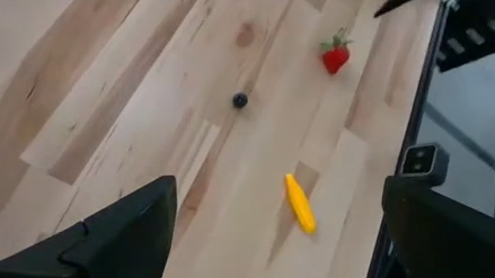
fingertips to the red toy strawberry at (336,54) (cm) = 36
